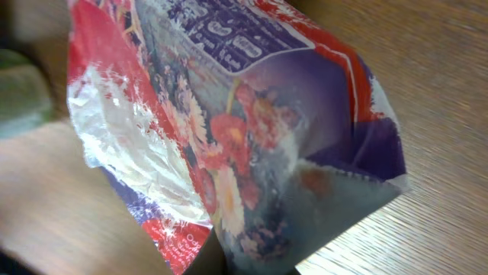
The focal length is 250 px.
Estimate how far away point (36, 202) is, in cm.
30.0
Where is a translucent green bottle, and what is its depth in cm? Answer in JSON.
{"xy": [26, 103], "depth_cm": 19.2}
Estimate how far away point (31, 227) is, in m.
0.332
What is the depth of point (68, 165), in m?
0.247
